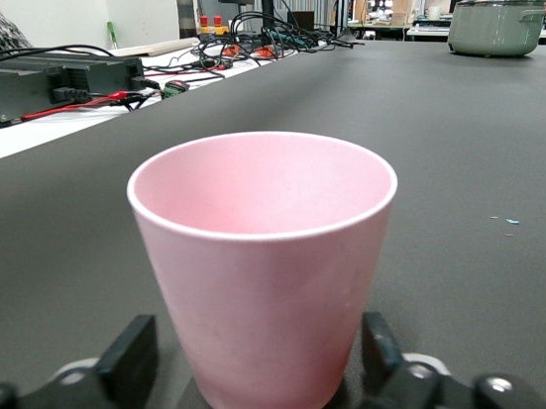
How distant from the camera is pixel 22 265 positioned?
0.689 feet

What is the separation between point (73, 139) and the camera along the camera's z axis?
0.413m

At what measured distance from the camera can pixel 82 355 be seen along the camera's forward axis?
0.156 metres

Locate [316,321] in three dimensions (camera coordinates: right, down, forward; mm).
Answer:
(11, 30, 99)

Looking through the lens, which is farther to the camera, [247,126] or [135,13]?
[135,13]

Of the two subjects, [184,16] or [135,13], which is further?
[135,13]

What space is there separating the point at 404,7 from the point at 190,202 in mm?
3109

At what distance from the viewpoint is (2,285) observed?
0.642 ft

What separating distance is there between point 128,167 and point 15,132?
23.1 cm

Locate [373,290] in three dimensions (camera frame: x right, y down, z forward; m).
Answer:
(0.049, 0.042, 0.187)

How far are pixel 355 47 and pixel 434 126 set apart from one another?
1.044 metres

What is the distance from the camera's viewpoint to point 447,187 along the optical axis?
0.953 feet

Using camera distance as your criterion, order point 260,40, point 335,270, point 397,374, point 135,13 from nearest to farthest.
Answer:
point 335,270 → point 397,374 → point 260,40 → point 135,13

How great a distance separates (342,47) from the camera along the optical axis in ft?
4.371

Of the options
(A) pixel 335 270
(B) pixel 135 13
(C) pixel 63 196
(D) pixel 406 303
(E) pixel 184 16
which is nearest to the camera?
(A) pixel 335 270

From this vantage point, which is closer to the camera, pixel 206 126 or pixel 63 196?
pixel 63 196

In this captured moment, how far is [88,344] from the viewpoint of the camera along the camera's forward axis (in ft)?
0.528

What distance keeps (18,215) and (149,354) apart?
0.578ft

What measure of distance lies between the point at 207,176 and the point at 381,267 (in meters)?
0.112

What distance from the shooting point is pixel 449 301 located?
0.179m

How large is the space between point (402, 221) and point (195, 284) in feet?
0.608

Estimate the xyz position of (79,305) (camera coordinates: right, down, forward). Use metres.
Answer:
(-0.090, 0.047, 0.182)

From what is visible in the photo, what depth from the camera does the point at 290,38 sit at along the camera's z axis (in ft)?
4.233
